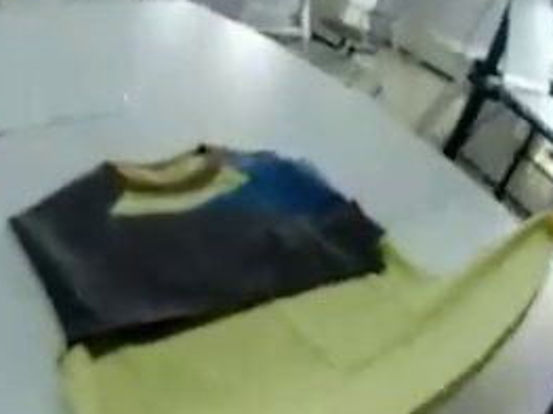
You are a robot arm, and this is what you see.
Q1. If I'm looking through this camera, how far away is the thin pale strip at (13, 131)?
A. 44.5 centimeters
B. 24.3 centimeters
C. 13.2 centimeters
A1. A.

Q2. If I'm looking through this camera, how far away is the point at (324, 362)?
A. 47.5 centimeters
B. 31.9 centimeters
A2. B.

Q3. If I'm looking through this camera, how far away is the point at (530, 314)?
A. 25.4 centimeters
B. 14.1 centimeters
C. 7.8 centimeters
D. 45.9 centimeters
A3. D.

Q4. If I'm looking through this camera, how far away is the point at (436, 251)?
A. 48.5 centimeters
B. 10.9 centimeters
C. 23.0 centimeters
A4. A.

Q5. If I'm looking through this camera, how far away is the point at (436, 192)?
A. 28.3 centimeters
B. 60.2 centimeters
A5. B.

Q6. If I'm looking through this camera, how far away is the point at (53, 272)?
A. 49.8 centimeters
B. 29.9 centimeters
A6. B.

